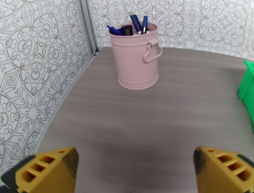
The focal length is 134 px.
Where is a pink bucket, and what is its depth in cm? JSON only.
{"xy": [136, 63], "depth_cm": 23.2}
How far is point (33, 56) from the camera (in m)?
0.238
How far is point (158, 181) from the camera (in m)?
0.143
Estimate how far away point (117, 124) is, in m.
0.217
